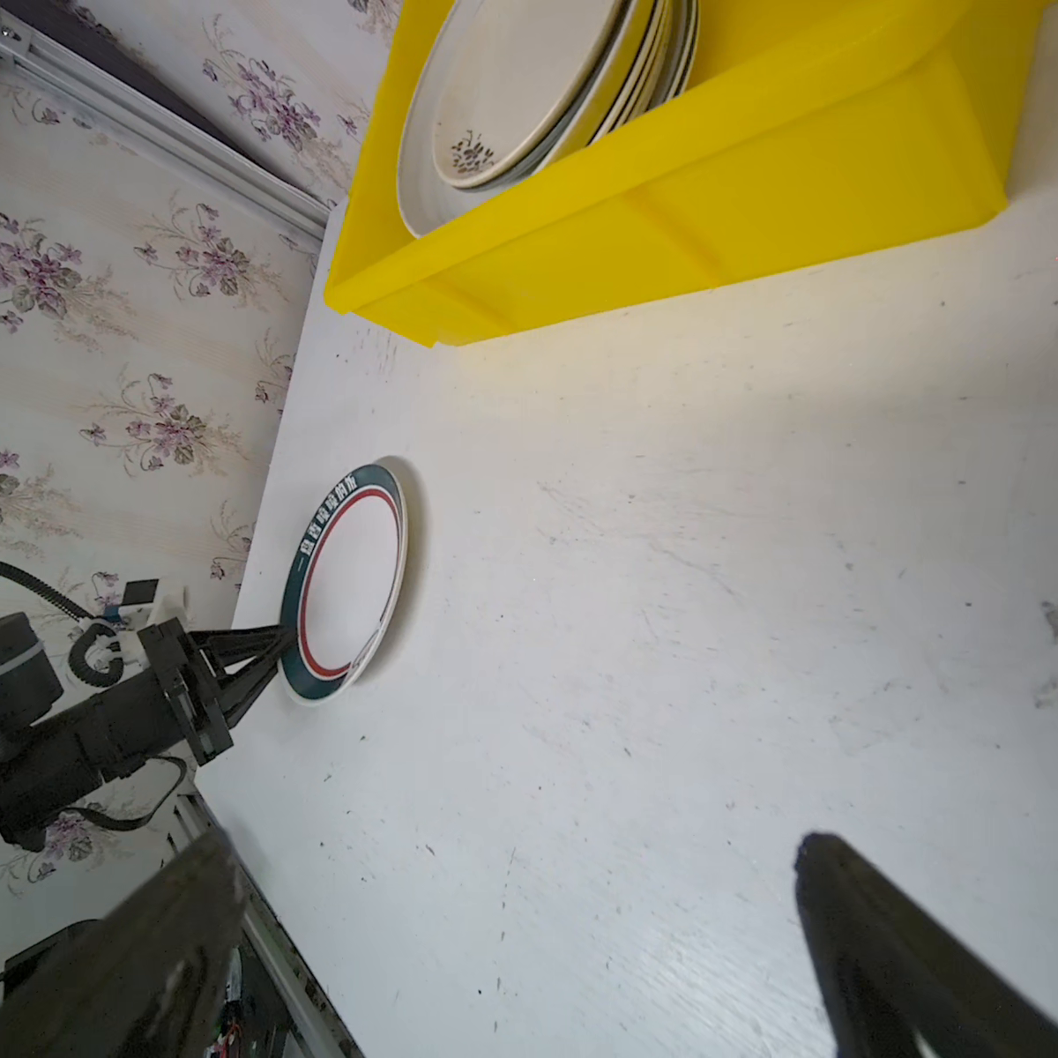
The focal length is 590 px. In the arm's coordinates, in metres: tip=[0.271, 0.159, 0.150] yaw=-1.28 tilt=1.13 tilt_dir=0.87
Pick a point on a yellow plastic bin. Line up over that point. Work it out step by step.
Yellow plastic bin: at (831, 141)
Spot straight below the gripper: (859, 825)
Error right in the image ~ 0.055 m (as if seen from straight overhead; perspective puts the point's pixel left of the landing spot)
Error up in the image ~ 0.165 m
Image right, in the arm's axes = (cos(yaw), sin(yaw)) = (cos(-1.28), sin(-1.28)) = (0.287, -0.958)
Image up, in the arm's axes = (-sin(yaw), cos(yaw)) = (0.958, 0.287)
Move = error right * image right + error up * image up = 0.055 * (0.287, -0.958) + 0.165 * (0.958, 0.287) = (0.174, -0.005) m
Goal = tip + move = (0.271, 0.159) + (0.174, -0.005) = (0.445, 0.154) m
Distance to move = sqrt(0.174**2 + (-0.005)**2) = 0.174 m
Lined up before the move (within 0.02 m)? 0.174 >= 0.02, so no
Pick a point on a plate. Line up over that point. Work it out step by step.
Plate: at (350, 556)
Spot straight below the gripper: (859, 825)
Error right in the image ~ -0.361 m
Error up in the image ~ 0.180 m
Image right, in the arm's axes = (cos(yaw), sin(yaw)) = (cos(-1.28), sin(-1.28)) = (0.287, -0.958)
Image up, in the arm's axes = (-sin(yaw), cos(yaw)) = (0.958, 0.287)
Move = error right * image right + error up * image up = -0.361 * (0.287, -0.958) + 0.180 * (0.958, 0.287) = (0.069, 0.397) m
Goal = tip + move = (0.271, 0.159) + (0.069, 0.397) = (0.340, 0.556) m
Distance to move = sqrt(0.069**2 + 0.397**2) = 0.403 m
Lined up before the move (within 0.02 m)? 0.403 >= 0.02, so no
